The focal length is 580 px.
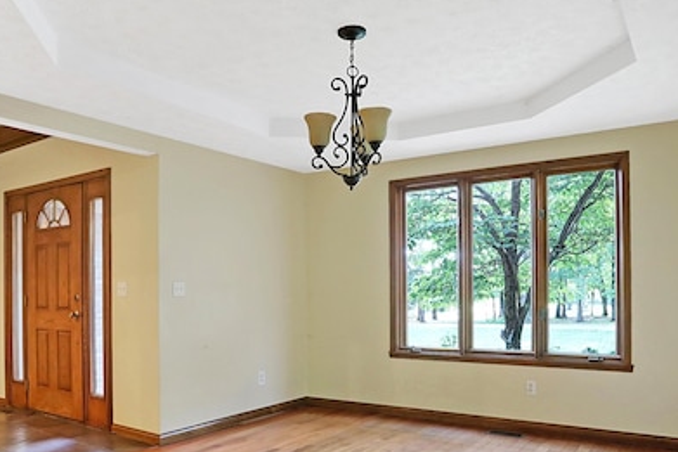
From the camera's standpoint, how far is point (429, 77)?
12.3 feet

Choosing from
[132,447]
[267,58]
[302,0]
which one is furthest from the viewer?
[132,447]

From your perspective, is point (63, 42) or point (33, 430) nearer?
point (63, 42)

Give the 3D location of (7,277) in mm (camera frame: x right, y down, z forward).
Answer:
(-3330, 525, 5650)

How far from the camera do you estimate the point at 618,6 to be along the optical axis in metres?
2.84

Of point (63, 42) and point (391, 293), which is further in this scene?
point (391, 293)

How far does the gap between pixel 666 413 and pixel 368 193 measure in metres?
3.02

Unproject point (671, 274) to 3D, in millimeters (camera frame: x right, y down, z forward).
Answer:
(2364, 358, 4251)

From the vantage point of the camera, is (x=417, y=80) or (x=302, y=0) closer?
(x=302, y=0)

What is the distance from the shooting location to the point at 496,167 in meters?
5.03

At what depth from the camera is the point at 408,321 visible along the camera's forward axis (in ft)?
17.7

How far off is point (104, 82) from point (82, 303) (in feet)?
7.74

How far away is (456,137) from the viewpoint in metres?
4.70

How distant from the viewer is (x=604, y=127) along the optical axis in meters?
4.48

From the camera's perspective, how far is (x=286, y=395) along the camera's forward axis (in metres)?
5.57

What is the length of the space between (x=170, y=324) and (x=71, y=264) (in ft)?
4.27

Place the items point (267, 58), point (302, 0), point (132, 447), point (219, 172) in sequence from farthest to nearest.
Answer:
1. point (219, 172)
2. point (132, 447)
3. point (267, 58)
4. point (302, 0)

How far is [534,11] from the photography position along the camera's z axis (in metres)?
2.89

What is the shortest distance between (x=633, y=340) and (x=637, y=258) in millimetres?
600

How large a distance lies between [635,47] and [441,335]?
2932 mm

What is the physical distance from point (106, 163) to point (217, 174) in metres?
0.91

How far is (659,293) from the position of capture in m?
4.28

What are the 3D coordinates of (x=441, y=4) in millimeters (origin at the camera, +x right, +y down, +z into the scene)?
(462, -1007, 2785)
